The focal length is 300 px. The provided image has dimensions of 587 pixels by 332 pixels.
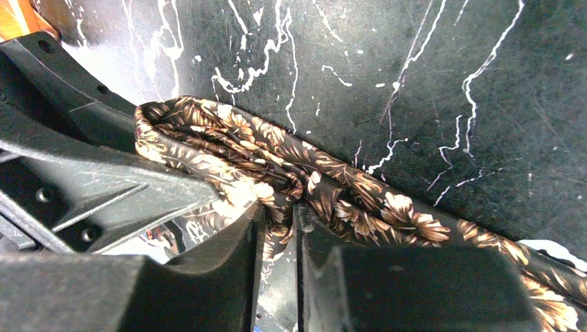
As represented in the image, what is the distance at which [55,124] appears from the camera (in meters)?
0.162

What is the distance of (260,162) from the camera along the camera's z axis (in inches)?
5.70

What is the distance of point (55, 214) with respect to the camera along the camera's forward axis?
146 mm

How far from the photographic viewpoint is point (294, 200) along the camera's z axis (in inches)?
5.25

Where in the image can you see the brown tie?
(360, 207)

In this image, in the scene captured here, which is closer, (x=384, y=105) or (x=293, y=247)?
(x=384, y=105)

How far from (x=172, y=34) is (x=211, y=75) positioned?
0.033m

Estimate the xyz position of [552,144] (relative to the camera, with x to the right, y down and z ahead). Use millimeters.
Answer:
(66, -6, 76)

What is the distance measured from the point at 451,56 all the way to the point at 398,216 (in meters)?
0.056

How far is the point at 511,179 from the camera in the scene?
3.37 inches

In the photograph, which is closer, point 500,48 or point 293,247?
point 500,48

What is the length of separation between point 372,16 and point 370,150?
0.045 m

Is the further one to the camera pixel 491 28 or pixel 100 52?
pixel 100 52

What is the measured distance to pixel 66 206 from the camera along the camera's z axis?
149 millimetres

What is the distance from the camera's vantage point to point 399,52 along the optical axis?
0.292 feet

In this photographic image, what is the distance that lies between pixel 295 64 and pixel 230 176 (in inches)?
2.26

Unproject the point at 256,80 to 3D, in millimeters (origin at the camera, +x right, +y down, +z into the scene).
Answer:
(-17, -40, 135)

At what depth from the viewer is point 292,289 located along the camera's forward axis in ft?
0.699
